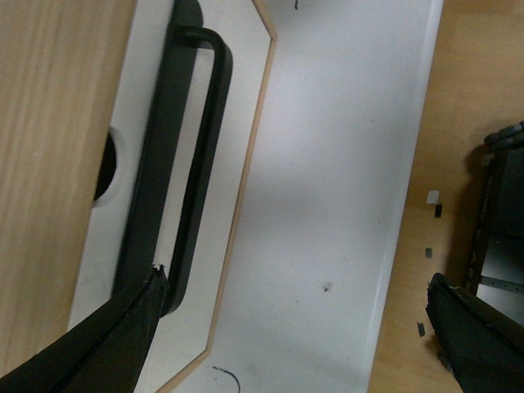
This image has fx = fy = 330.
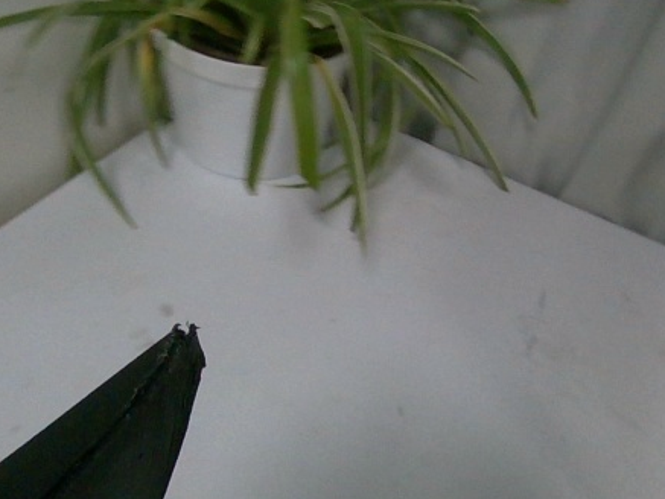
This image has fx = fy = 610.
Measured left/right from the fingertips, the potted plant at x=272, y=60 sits 8 cm left.
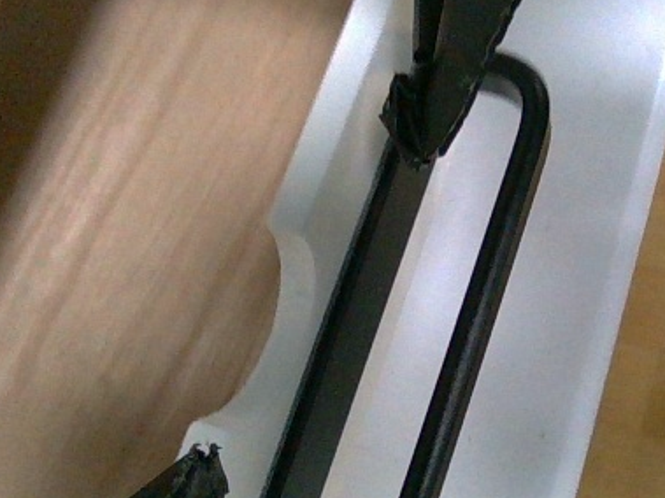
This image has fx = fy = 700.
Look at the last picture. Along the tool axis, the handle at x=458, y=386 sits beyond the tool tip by 5 cm.
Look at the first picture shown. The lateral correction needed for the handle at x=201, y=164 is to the left.
